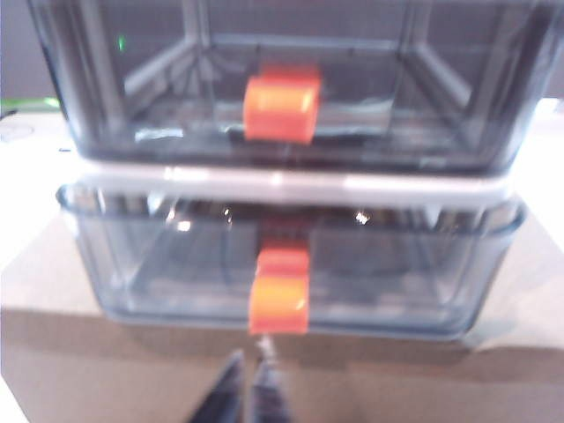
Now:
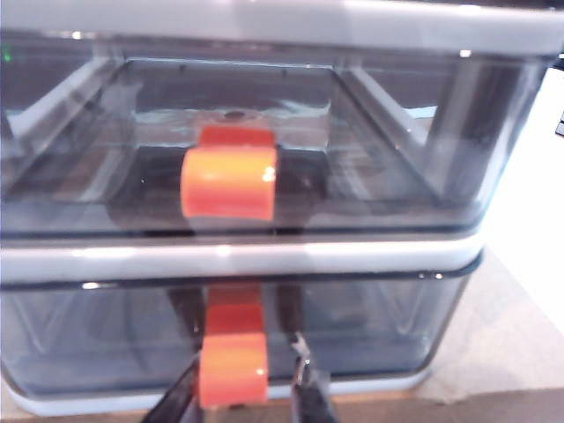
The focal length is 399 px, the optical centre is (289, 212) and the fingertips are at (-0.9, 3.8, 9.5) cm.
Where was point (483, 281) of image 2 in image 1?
[528, 252]
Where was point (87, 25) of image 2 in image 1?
out of view
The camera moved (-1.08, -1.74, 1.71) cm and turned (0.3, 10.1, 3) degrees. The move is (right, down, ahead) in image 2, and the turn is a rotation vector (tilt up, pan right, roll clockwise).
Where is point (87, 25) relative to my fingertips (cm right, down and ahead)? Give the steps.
Match in image 1: out of view, so can't triangulate
Depth by eye ≈ 7.8 cm
Right of the camera = (x - centre x) * depth / focal length = (87 - 289) * 7.8 / 399 = -3.9 cm
Down from the camera = (y - centre y) * depth / focal length = (25 - 212) * 7.8 / 399 = -3.7 cm
From the fingertips = (right, down, depth) - fingertips = (-3.9, -3.7, 7.8) - (-0.9, 3.8, 9.5) = (-3.0, -7.5, -1.7) cm
Is that point where the fingertips would close? no
